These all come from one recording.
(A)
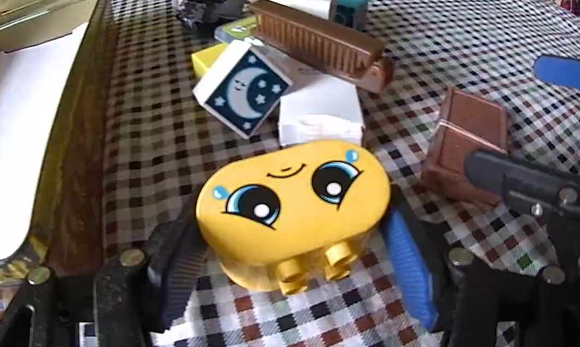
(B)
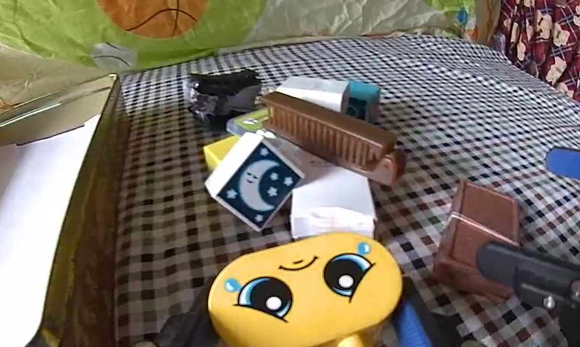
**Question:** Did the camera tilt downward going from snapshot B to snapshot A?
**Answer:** Yes.

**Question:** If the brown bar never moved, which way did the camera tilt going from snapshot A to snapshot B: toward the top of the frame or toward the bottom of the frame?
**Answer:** Toward the top of the frame.

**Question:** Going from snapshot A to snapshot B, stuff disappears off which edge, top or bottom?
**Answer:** Bottom.

